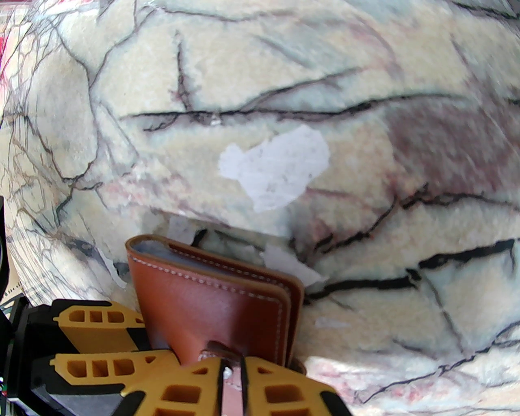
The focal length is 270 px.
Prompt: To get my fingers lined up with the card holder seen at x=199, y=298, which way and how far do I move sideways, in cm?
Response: Laterally, the card holder seen at x=199, y=298 lies away from the gripper tips by 1.4cm to the left.

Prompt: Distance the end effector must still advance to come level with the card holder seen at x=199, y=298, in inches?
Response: The axial distance from the jaws to the card holder seen at x=199, y=298 is 0.4in.

